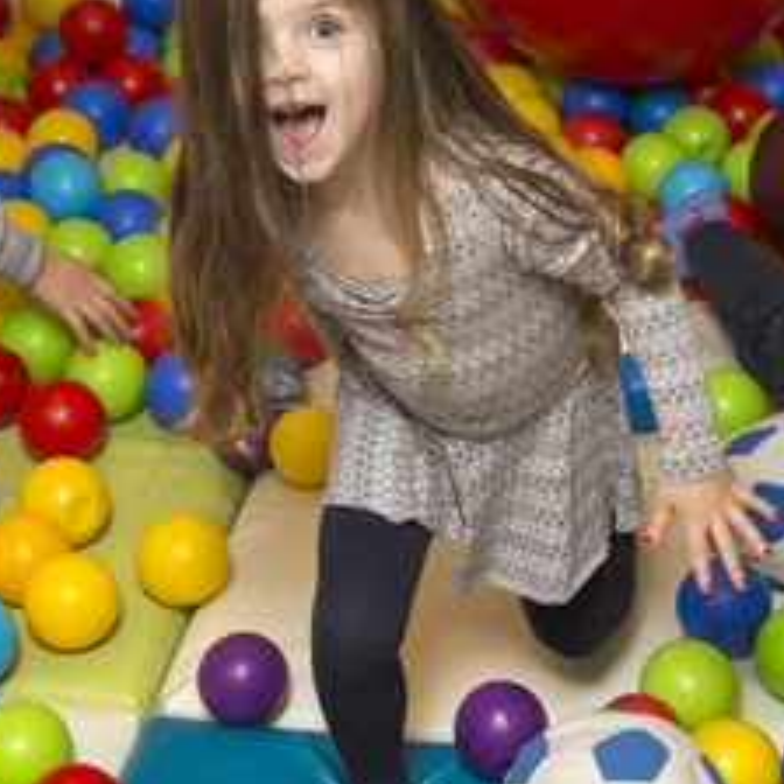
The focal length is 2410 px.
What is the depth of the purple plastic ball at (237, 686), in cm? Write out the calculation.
Endpoints: (243, 632), (243, 728)
Actual size ≈ 7.7 cm
Apparent size = 728 - 632 = 96 px
Distance from the camera = focal length * actual size / apparent size = 2410 * 7.7 / 96 = 193.3 cm
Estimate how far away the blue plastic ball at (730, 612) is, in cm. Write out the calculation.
Endpoints: (675, 609), (772, 609)
Actual size ≈ 8.0 cm
Apparent size = 772 - 675 = 97 px
Distance from the camera = focal length * actual size / apparent size = 2410 * 8.0 / 97 = 198.8 cm
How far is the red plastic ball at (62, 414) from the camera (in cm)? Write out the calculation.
Endpoints: (18, 421), (107, 422)
Actual size ≈ 8.3 cm
Apparent size = sqrt((107 - 18)^2 + (422 - 421)^2) = 89 px
Distance from the camera = focal length * actual size / apparent size = 2410 * 8.3 / 89 = 224.8 cm
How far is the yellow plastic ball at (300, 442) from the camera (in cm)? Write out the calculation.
Endpoints: (300, 404), (300, 490)
Actual size ≈ 7.9 cm
Apparent size = 490 - 404 = 86 px
Distance from the camera = focal length * actual size / apparent size = 2410 * 7.9 / 86 = 221.4 cm
